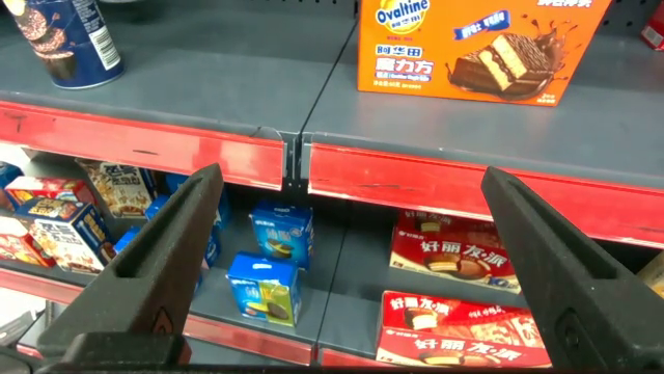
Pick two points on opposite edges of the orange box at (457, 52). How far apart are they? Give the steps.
Real span ≈ 18.8 cm
Edges: (359, 52), (583, 52)
Apparent span = 583 - 359 = 224 px
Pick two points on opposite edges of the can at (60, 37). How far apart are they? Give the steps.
Real span ≈ 6.6 cm
Edges: (34, 51), (102, 17)
Apparent span = √((102 - 34)² + (51 - 17)²) = 76 px
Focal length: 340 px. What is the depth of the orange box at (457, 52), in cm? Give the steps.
Depth = focal length · real span / apparent span = 340 · 18.8 / 224 = 28.5 cm
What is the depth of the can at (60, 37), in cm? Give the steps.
Depth = focal length · real span / apparent span = 340 · 6.6 / 76 = 29.5 cm
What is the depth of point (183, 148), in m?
0.293
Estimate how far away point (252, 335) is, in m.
0.598
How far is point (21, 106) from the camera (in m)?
0.309
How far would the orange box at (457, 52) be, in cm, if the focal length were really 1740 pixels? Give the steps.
Depth = focal length · real span / apparent span = 1740 · 18.8 / 224 = 146.0 cm
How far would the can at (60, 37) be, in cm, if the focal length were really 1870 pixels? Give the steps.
Depth = focal length · real span / apparent span = 1870 · 6.6 / 76 = 162.4 cm
